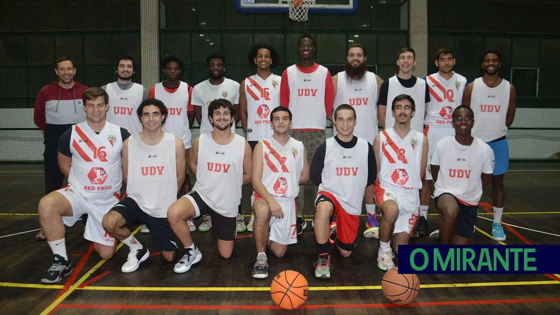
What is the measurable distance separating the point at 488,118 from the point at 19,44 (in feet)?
42.1

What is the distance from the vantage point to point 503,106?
4.91 m

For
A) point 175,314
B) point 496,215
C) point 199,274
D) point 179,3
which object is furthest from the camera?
point 179,3

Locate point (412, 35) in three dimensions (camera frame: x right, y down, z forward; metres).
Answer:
(3.44, -3.17, 10.69)

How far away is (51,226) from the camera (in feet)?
12.1

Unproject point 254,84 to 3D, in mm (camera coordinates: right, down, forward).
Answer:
(-312, -894, 5031)

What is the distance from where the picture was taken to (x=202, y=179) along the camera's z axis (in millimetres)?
4051

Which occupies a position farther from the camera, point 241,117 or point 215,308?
point 241,117

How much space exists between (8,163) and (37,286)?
362 inches

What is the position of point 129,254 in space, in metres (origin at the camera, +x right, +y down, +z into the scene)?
(-1.44, 0.93, 3.94)

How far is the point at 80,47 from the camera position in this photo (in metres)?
12.0

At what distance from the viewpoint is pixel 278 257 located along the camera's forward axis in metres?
4.18

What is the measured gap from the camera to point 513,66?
1244cm

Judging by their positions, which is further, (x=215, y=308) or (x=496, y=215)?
(x=496, y=215)

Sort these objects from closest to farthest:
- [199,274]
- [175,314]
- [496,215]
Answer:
[175,314]
[199,274]
[496,215]

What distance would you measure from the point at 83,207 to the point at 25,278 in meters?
0.76

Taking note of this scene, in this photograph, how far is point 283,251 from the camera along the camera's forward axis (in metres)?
4.18

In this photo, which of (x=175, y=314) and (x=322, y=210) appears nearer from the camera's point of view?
(x=175, y=314)

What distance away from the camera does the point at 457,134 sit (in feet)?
14.2

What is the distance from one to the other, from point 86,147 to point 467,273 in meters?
3.64

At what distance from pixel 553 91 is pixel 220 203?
488 inches

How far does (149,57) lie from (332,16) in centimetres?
500

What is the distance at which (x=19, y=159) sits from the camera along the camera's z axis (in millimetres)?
11320
